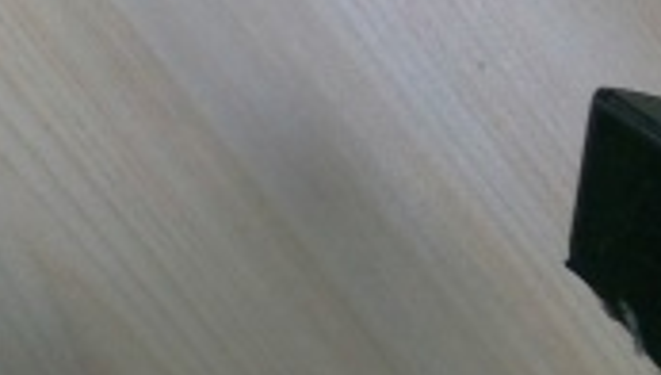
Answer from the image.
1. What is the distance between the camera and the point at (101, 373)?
Roughly 0.157 m
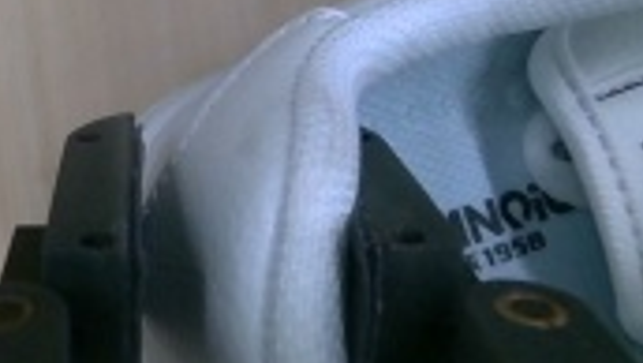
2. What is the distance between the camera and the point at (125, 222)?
Roughly 0.081 m
